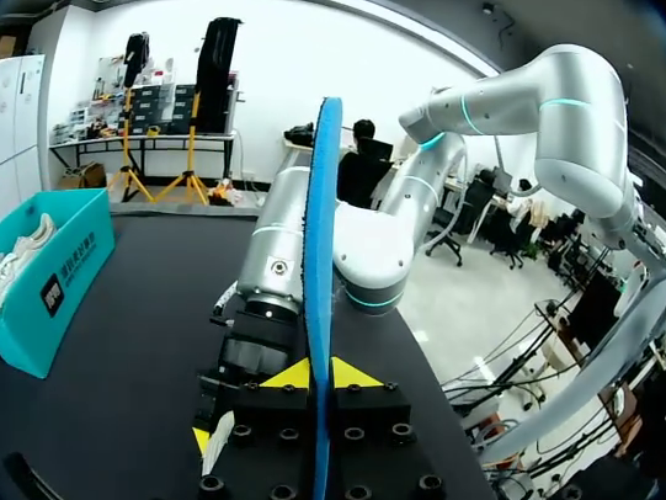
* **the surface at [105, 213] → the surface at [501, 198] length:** 4.5 meters
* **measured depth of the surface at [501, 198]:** 3.4 meters
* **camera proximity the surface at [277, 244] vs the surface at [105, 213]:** The surface at [277, 244]
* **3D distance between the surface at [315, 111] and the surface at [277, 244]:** 2.9 meters
